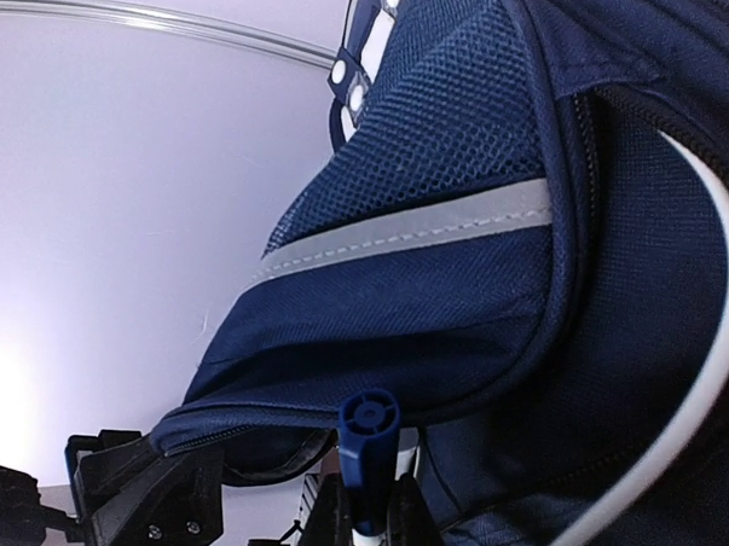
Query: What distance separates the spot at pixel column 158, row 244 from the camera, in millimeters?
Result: roughly 576 millimeters
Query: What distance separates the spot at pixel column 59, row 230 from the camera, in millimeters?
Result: roughly 512 millimeters
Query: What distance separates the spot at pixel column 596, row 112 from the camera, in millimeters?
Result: roughly 70 millimeters
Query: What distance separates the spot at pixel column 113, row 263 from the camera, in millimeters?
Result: roughly 548 millimeters
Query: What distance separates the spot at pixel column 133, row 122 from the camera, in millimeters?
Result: roughly 556 millimeters
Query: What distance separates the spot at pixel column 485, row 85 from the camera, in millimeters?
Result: roughly 74 millimeters
